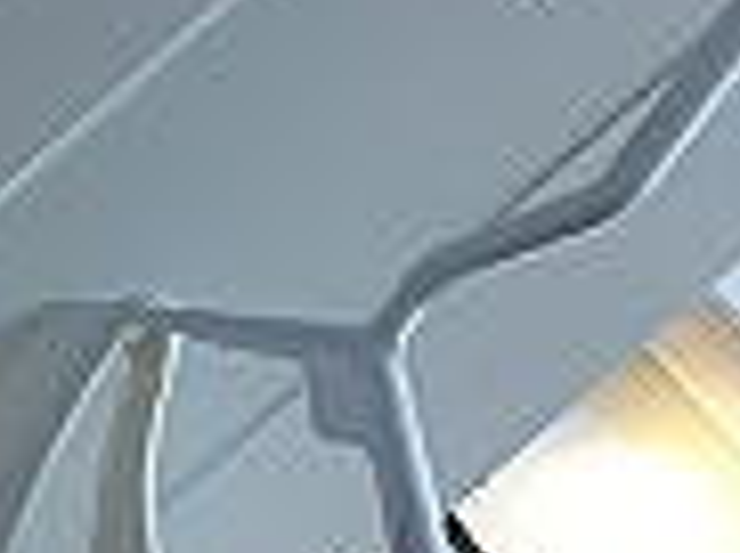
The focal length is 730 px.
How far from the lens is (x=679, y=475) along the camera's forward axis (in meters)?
3.000

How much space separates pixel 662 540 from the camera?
2975mm

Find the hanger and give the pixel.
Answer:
(394,394)

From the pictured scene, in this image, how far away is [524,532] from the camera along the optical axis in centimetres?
301.4

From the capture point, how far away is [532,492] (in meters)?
3.035

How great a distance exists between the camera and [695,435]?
9.859ft
